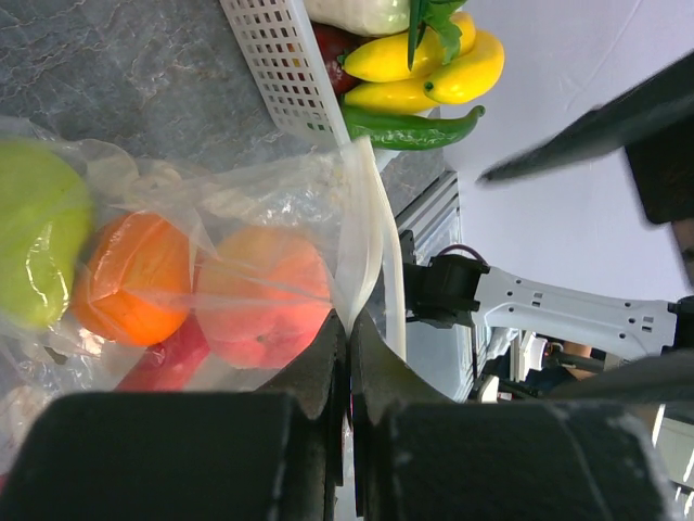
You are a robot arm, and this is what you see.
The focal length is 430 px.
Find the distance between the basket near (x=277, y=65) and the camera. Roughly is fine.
Approximately 0.32 m.

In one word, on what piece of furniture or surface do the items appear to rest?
Countertop

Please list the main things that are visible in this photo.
Bagged fruit, vegetables, white basket, black gripper, robot arm

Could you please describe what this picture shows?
A black robotic gripper is at the edge of a clear plastic bag containing colourful fruit, with a white basket of vegetables and another robot arm in view beyond it.

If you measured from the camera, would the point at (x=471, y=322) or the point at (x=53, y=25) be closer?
Looks like the point at (x=53, y=25).

